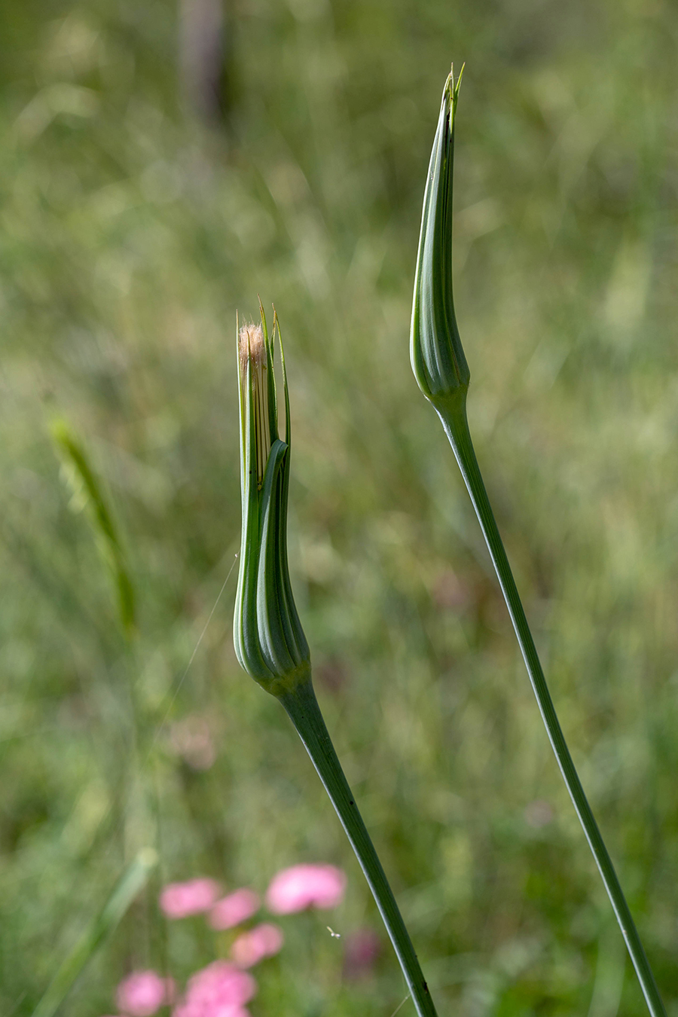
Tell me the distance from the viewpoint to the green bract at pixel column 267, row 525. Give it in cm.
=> Around 17.4cm.
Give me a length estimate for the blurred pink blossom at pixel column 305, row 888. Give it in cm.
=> I make the blurred pink blossom at pixel column 305, row 888 about 1.9cm.
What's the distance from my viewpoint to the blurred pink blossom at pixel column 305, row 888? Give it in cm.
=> Approximately 30.0cm.
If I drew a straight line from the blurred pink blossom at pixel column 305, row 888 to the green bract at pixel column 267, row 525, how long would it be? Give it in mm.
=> Just about 152mm.
